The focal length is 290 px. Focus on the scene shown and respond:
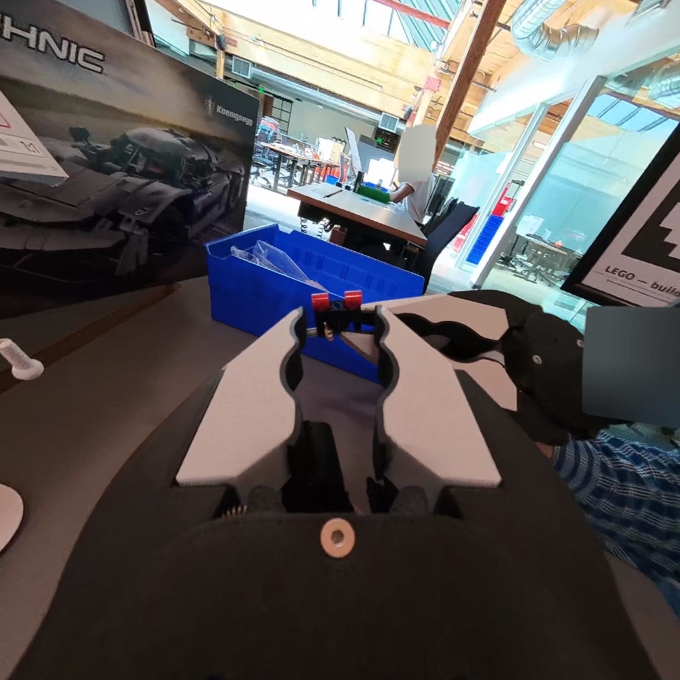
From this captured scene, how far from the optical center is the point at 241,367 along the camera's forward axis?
3.70 inches

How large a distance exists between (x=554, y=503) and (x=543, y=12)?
4.416 metres

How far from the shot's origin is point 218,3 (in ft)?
14.667

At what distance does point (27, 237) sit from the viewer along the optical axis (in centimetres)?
26.8

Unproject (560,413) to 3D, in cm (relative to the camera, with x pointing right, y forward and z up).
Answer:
(11.9, 15.5, -4.0)

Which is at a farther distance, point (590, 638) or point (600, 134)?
point (600, 134)

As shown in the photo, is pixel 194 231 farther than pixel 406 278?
No

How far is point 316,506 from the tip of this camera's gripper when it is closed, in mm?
164

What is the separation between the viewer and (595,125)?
10.159 ft

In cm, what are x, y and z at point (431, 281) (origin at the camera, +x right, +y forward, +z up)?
(124.3, 387.4, 80.1)

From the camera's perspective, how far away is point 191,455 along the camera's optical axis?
6.7 cm

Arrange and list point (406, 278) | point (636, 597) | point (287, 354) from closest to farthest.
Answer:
point (287, 354), point (636, 597), point (406, 278)

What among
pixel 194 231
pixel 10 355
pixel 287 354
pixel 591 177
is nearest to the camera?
pixel 287 354

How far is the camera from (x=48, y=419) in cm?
21.8

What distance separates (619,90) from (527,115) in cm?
162.2

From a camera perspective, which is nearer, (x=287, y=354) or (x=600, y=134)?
(x=287, y=354)

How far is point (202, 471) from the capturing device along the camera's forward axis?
0.064 meters

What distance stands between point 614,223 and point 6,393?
85.7 centimetres

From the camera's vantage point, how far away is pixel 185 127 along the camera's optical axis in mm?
341

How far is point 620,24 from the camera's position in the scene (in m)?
2.773

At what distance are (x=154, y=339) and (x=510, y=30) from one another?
5.062 m

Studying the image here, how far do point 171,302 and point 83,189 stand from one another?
0.147 metres

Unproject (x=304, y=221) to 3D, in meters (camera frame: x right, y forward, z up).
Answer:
(-0.232, 1.881, 0.779)

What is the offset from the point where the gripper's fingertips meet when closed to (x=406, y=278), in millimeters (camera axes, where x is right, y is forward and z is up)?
(116, 347, 92)

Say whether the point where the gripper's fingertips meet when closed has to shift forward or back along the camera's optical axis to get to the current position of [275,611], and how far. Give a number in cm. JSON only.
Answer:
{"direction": "back", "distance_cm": 11.0}

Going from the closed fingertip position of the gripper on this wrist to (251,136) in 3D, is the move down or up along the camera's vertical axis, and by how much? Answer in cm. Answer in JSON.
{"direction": "up", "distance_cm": 28.8}

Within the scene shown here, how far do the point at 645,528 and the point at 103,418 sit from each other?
1.561 feet
